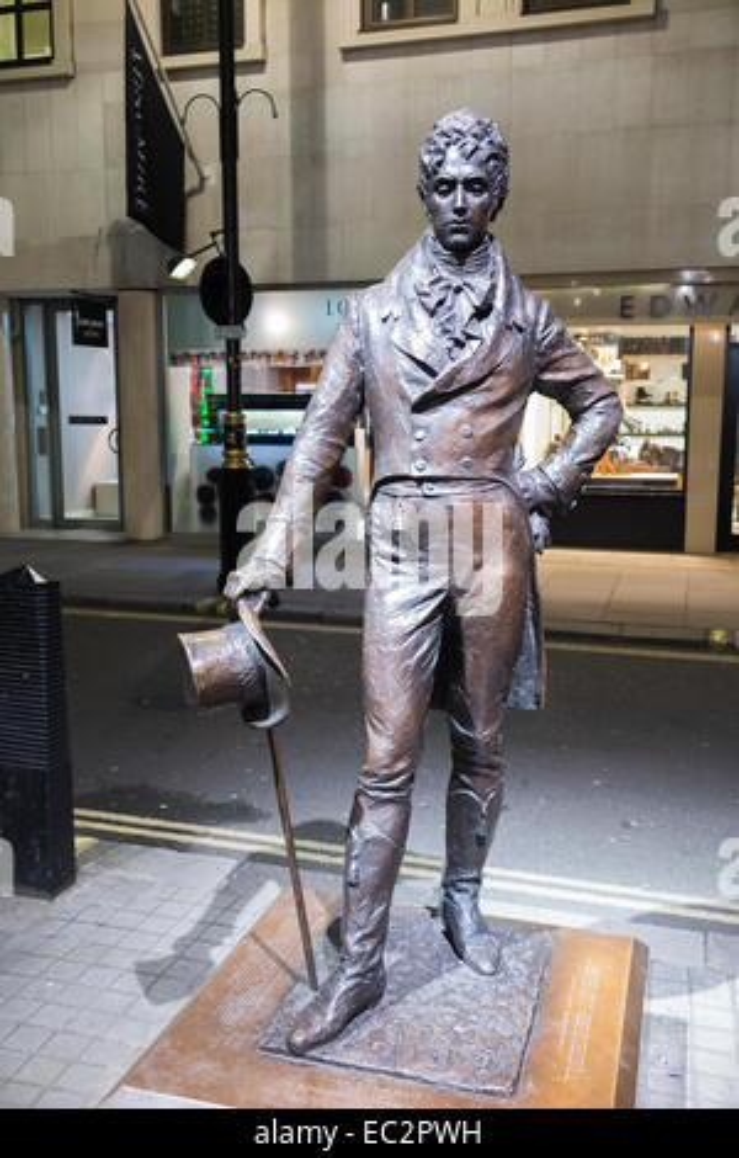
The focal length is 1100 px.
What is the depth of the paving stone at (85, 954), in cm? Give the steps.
Edges: (67, 951), (106, 957)
True size ≈ 15.1 cm
Apparent size = √((106 - 67)² + (957 - 951)²) = 39 px
Distance from the camera = focal length × true size / apparent size = 1100 × 15.1 / 39 = 425.9 cm
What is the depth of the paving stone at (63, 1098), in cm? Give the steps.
Edges: (35, 1106), (85, 1106)
True size ≈ 15.1 cm
Apparent size = 85 - 35 = 50 px
Distance from the camera = focal length × true size / apparent size = 1100 × 15.1 / 50 = 332.2 cm
